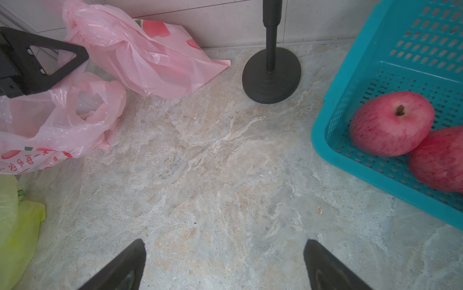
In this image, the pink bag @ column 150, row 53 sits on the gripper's left.
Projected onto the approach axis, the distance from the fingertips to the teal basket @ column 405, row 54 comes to 238 millimetres.
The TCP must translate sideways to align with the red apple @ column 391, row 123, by 203 millimetres to the right.
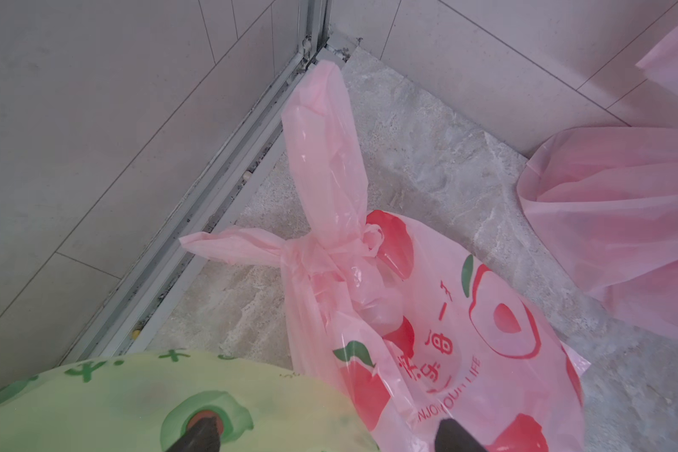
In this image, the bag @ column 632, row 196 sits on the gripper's right.
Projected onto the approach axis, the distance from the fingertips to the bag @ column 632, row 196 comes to 170 millimetres.
